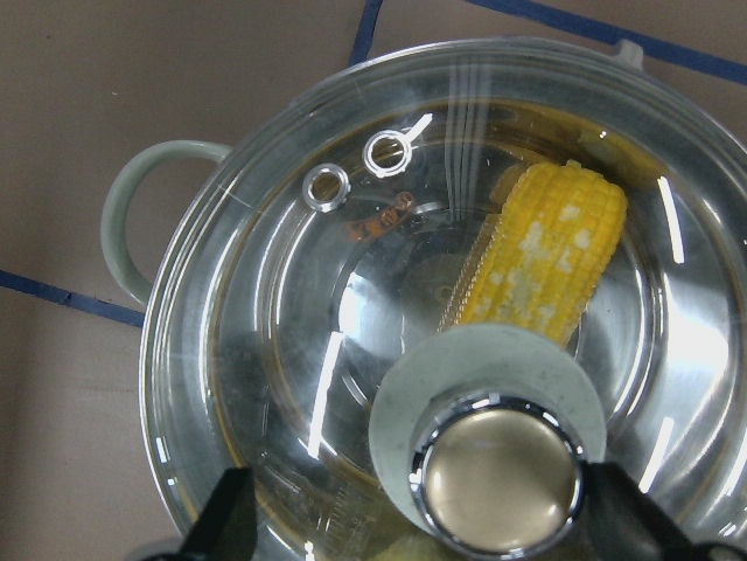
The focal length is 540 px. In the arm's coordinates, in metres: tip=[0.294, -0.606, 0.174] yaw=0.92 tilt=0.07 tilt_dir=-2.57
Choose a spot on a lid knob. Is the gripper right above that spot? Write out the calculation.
Lid knob: pixel (498, 473)
Going straight down, the gripper lands at: (415, 476)
Offset right in the picture ≈ 0.021 m
Offset up in the picture ≈ 0.011 m
Picture right, in the arm's axes = (cos(yaw), sin(yaw)) = (cos(0.92), sin(0.92)) = (0.606, 0.796)
Picture up, in the arm's axes = (-sin(yaw), cos(yaw)) = (-0.796, 0.606)
Move = offset right × picture right + offset up × picture up = 0.021 × (0.606, 0.796) + 0.011 × (-0.796, 0.606) = (0.004, 0.023) m
Target = tip + move = (0.294, -0.606) + (0.004, 0.023) = (0.298, -0.583) m
Length of the move = √(0.004² + 0.023²) = 0.023 m
Lined up (within 0.02 m)? 0.023 ≥ 0.02, so no
